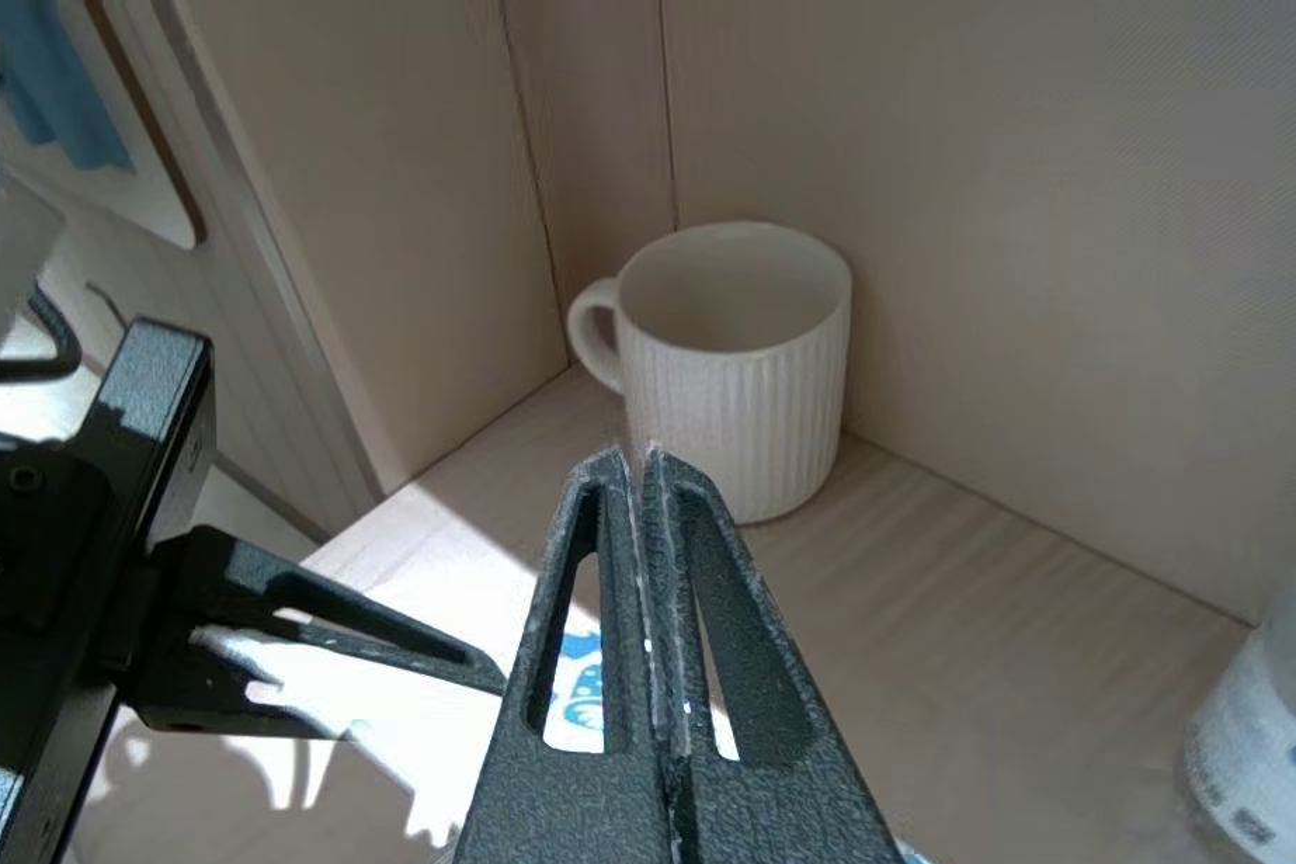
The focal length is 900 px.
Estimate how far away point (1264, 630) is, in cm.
23.6
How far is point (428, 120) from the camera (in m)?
0.361
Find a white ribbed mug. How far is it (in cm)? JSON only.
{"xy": [726, 297], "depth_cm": 39.9}
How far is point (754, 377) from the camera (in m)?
0.331
